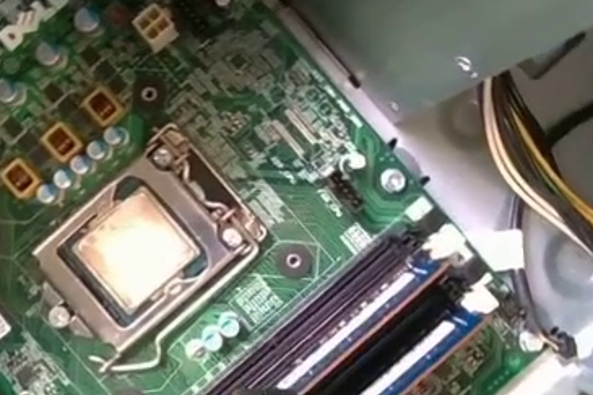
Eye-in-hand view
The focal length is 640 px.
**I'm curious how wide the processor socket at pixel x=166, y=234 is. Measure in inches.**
2.7 inches.

